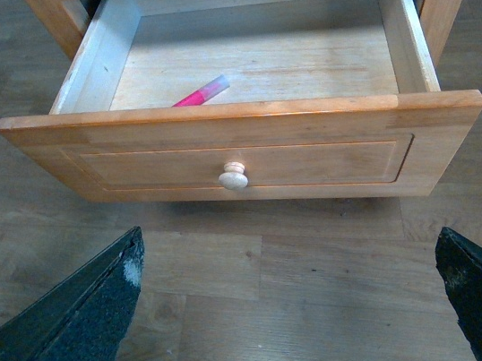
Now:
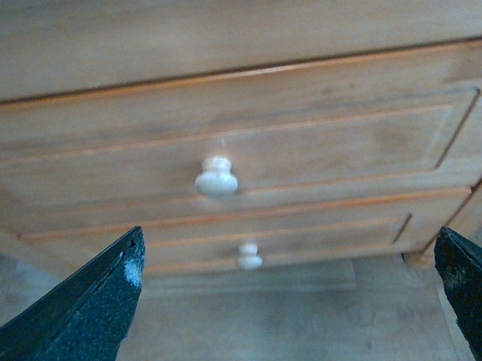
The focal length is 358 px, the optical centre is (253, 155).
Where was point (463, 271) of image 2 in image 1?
on the gripper
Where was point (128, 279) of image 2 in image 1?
on the gripper
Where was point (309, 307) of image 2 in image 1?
hidden
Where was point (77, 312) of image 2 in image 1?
on the gripper
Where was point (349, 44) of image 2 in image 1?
out of view
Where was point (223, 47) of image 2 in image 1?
out of view
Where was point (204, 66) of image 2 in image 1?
out of view
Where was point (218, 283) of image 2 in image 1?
hidden
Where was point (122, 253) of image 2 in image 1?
on the gripper
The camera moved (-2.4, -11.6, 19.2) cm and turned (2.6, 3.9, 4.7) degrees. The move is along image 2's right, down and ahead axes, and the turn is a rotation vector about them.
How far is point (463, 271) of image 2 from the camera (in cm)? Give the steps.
Same point in image 1: it moves with the camera, so can't triangulate
Depth ≈ 8.6 cm
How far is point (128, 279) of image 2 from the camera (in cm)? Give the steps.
Same point in image 1: it moves with the camera, so can't triangulate
Depth ≈ 8.8 cm
